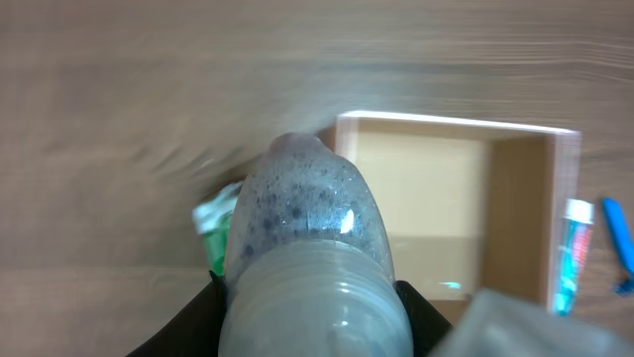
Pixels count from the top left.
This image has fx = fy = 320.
The estimated depth of pixel column 185, row 69 from the camera is 32 centimeters.
Measured from the camera, pixel column 242, row 55 is 33 centimeters away.
With pixel column 319, row 316 set to zero depth, pixel column 253, row 148 sits at 26 centimeters.
Seen from the camera, pixel column 576, row 167 lies at a depth of 37 centimeters.
The distance between the lens and pixel column 306, row 69 is 34 centimeters.
Pixel column 487, row 108 sits 36 centimeters from the camera.
